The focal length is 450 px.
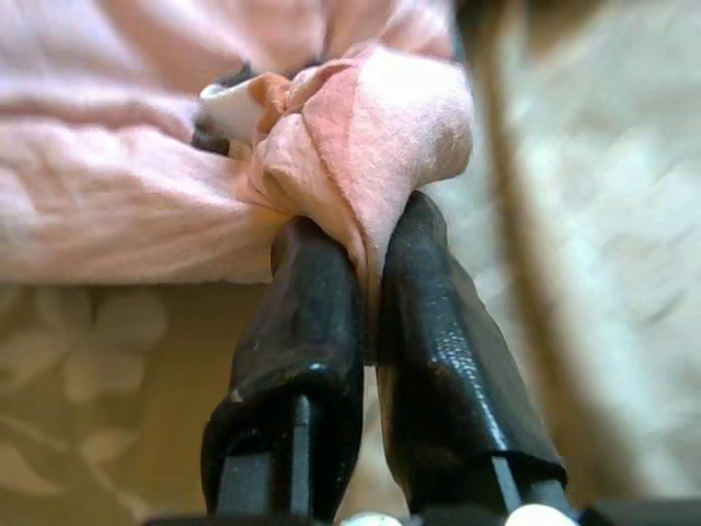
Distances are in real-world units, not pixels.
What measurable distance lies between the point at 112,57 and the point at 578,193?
6.43 inches

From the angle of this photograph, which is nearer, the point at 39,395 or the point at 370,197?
the point at 370,197

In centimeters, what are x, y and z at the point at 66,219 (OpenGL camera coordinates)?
(-7.5, 1.0, -11.6)

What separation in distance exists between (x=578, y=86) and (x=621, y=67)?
0.024m

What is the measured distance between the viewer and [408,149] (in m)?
0.076

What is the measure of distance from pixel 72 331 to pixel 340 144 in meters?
0.117

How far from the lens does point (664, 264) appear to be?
0.148 meters

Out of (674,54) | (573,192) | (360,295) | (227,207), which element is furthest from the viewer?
(674,54)

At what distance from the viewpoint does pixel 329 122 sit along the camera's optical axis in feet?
0.247

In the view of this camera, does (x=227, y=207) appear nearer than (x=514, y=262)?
Yes

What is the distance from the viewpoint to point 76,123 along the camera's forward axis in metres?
0.128

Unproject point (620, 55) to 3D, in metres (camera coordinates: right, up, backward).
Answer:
(0.119, 0.089, -0.188)

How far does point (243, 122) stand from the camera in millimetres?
118

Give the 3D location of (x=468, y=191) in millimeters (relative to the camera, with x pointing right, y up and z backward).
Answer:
(43, 24, -156)

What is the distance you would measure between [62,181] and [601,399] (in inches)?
6.49

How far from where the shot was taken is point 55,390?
0.138m

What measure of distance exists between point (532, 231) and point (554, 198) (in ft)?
0.056

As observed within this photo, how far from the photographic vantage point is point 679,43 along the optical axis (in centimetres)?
19.1

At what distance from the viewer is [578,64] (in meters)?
0.186

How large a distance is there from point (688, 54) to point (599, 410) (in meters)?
0.164

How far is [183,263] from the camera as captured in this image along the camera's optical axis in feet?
0.374

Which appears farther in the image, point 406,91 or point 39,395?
point 39,395

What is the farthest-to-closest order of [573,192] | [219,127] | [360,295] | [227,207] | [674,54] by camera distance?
1. [674,54]
2. [573,192]
3. [219,127]
4. [227,207]
5. [360,295]
